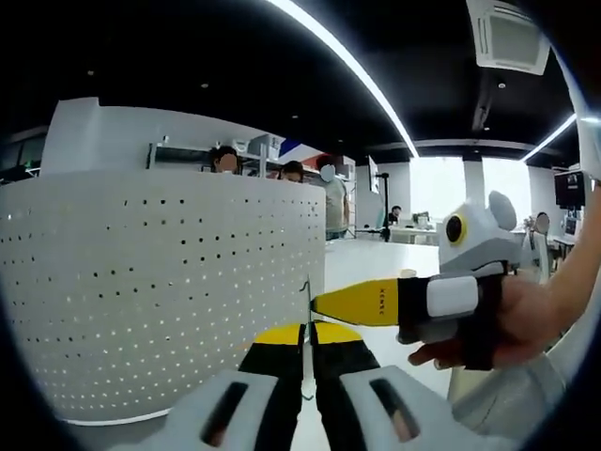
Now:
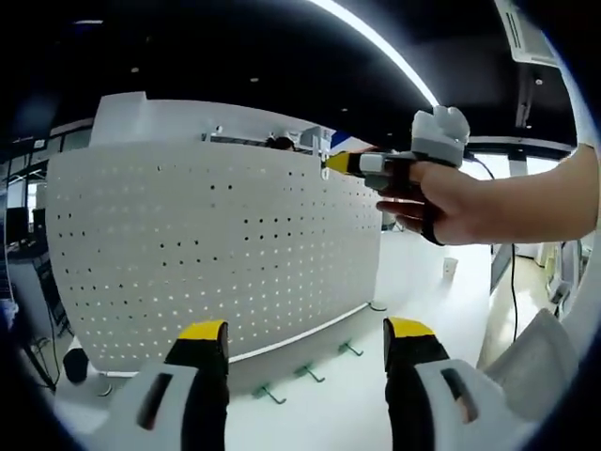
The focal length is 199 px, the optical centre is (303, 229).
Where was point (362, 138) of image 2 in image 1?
[311, 145]
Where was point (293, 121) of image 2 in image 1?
[241, 129]
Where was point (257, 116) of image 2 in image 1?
[206, 124]
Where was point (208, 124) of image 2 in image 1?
[155, 133]
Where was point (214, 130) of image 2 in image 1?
[161, 140]
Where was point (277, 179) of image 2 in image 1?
[181, 211]
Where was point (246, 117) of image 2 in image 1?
[194, 126]
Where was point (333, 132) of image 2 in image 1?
[283, 139]
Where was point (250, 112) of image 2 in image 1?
[199, 120]
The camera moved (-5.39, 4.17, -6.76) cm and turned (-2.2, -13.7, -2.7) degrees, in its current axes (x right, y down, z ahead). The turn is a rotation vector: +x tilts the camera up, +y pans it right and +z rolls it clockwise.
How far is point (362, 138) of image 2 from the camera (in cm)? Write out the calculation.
Same point in image 1: (311, 145)
Lens distortion: too large to triangulate
Depth ≈ 405.7 cm
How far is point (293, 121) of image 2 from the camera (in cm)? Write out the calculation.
Same point in image 1: (241, 129)
Lens distortion: too large to triangulate
Depth ≈ 304.2 cm
